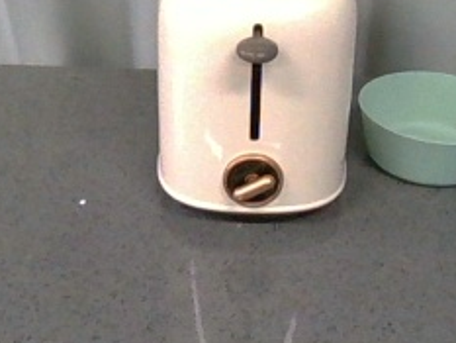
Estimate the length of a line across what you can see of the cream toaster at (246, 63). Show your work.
Physical size ~ 12.4 cm
Opposite edges: (157, 63), (353, 63)
Size in the image = 353 - 157 = 196 px
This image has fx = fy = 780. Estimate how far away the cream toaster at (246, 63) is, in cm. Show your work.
Distance = focal length * physical size / size in the image = 780 * 12.4 / 196 = 49.3 cm
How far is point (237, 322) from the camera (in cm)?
46.3
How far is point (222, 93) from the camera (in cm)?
48.6
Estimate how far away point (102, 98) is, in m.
0.724
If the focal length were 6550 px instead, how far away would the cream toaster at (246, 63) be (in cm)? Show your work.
Distance = focal length * physical size / size in the image = 6550 * 12.4 / 196 = 414.4 cm
